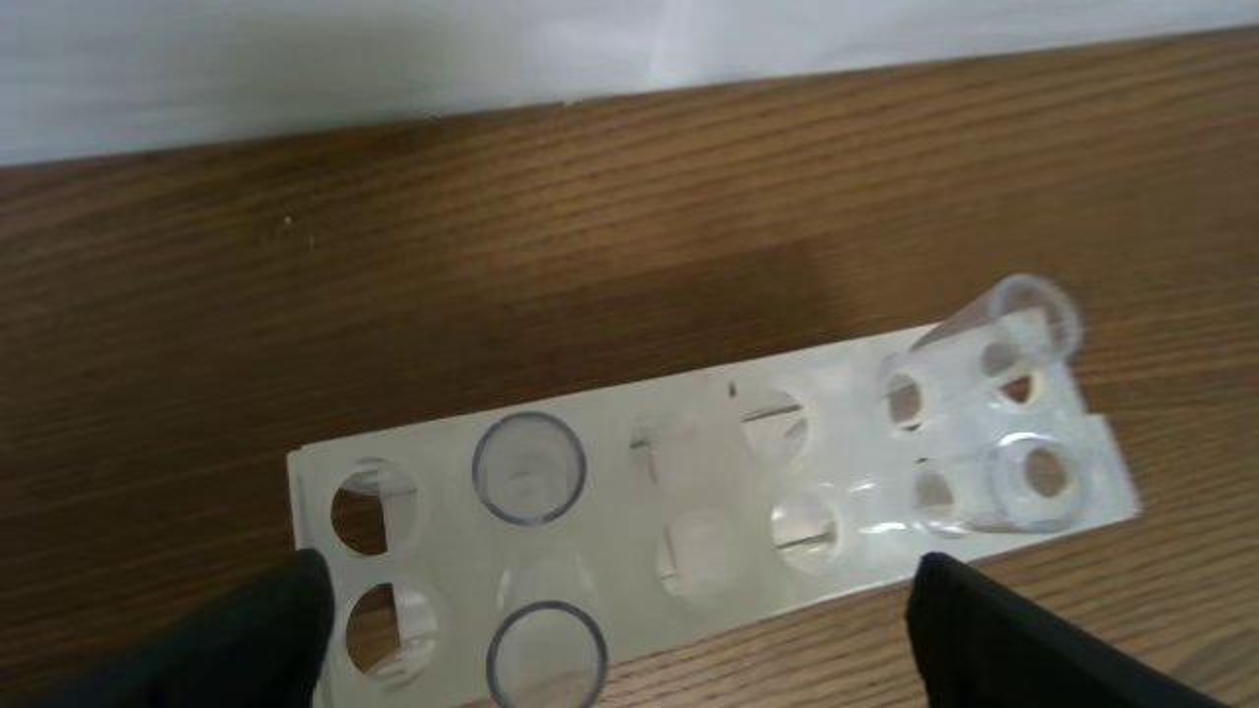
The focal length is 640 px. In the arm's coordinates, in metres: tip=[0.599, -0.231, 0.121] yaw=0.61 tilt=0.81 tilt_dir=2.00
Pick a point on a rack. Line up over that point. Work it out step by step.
Rack: at (689, 520)
Where the gripper would land: (594, 585)
Offset right in the image ≈ 0.021 m
Offset up in the image ≈ 0.014 m
Image right, in the arm's axes = (cos(yaw), sin(yaw)) = (cos(0.61), sin(0.61)) = (0.820, 0.573)
Image up, in the arm's axes = (-sin(yaw), cos(yaw)) = (-0.573, 0.820)
Move = offset right × image right + offset up × image up = 0.021 × (0.820, 0.573) + 0.014 × (-0.573, 0.820) = (0.009, 0.024) m
New position = tip + move = (0.599, -0.231) + (0.009, 0.024) = (0.608, -0.207) m
Length of the move = √(0.009² + 0.024²) = 0.026 m
Lined up before the move (within 0.02 m)? 0.026 ≥ 0.02, so no
